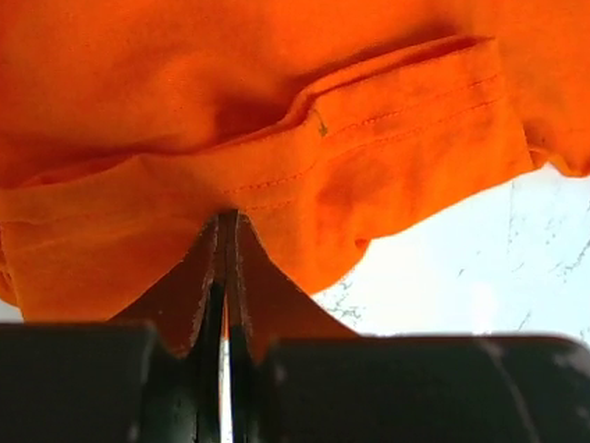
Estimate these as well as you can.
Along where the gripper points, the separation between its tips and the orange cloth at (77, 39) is 26mm.
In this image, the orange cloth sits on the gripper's left.
